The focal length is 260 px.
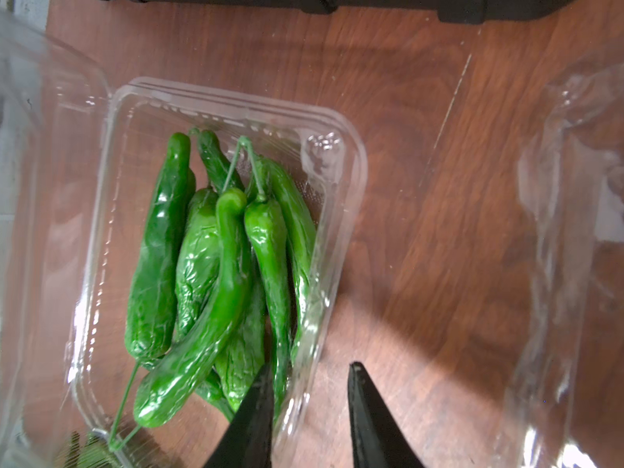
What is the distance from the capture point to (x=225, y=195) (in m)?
0.12

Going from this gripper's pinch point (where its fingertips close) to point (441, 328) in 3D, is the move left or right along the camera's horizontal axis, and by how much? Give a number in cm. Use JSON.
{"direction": "right", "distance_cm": 4.9}

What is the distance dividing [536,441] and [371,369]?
0.195ft

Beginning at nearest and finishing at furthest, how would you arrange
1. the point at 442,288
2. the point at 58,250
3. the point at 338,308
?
the point at 442,288 < the point at 338,308 < the point at 58,250

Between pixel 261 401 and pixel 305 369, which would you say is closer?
pixel 261 401

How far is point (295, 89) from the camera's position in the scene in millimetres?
140

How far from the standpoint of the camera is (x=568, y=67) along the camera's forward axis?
85 millimetres

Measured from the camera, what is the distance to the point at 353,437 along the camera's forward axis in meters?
0.09

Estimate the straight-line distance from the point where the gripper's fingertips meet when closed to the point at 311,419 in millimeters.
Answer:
54

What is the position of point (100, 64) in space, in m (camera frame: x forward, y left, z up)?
(0.251, 0.199, 0.149)

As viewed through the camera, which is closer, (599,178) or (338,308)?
(599,178)

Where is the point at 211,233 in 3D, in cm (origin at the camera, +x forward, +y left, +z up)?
(13.1, 5.0, 0.0)

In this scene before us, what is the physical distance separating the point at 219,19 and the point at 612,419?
0.836 ft

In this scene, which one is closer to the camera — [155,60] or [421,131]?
[421,131]

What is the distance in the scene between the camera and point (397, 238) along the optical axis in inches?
4.46

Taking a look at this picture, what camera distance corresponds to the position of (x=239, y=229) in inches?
4.87

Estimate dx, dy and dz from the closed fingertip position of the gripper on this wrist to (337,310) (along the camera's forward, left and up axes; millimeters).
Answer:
(32, -9, 15)

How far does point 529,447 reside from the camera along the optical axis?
0.09m

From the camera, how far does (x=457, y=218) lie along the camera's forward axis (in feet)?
0.33

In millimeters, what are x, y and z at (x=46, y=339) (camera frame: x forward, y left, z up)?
(312, 307, -114)

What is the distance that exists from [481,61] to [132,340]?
0.670 ft

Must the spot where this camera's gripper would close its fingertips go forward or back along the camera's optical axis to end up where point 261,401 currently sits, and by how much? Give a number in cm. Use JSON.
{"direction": "back", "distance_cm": 2.0}

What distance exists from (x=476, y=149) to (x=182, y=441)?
24.2 cm

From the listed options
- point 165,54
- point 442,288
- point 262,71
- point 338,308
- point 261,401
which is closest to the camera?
point 261,401

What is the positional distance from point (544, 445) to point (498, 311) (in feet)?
0.14

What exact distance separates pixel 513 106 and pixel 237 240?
0.396 feet

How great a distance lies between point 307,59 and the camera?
13.6 cm
